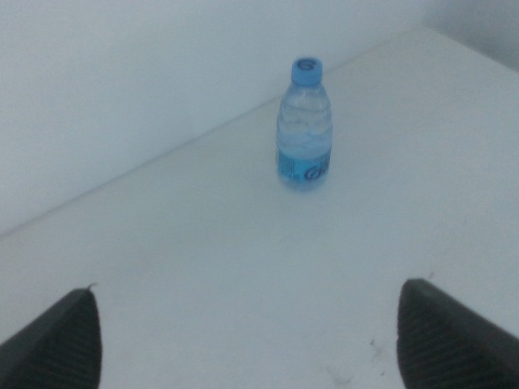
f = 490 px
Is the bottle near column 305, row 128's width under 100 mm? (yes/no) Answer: Yes.
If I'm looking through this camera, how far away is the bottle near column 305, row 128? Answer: 53.2 cm.
